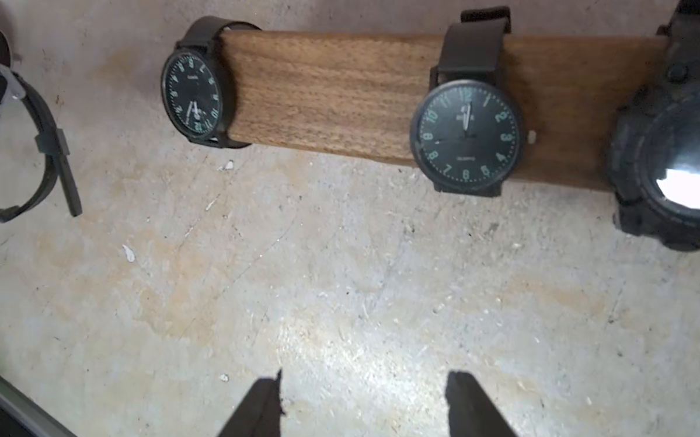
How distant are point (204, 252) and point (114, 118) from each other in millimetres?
144

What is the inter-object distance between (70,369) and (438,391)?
0.318m

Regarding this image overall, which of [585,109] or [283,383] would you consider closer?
[585,109]

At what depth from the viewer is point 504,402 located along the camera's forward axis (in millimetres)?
221

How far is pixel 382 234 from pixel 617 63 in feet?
0.493

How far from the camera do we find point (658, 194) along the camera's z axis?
0.371 feet

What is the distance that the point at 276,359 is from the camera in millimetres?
276

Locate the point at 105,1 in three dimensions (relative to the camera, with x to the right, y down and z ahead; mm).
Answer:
(-216, -180, 339)

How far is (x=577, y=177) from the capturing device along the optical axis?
0.443 feet

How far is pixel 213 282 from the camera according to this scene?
29.6 centimetres

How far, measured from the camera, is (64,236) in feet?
1.180

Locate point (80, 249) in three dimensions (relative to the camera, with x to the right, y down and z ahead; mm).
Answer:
(-235, 24, 351)

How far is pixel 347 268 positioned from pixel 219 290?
10.4cm

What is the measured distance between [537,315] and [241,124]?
180mm

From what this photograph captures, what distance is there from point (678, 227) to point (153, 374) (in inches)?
13.42

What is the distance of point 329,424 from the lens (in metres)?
0.262

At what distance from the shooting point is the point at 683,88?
10.4cm

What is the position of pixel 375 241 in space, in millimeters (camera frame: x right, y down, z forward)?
(17, 12, 247)

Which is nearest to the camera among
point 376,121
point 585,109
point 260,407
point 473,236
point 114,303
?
point 260,407

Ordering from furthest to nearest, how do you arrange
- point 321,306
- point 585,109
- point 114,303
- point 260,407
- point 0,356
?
1. point 0,356
2. point 114,303
3. point 321,306
4. point 585,109
5. point 260,407

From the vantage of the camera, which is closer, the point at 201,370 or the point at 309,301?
the point at 309,301

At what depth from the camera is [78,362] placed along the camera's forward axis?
0.352 meters
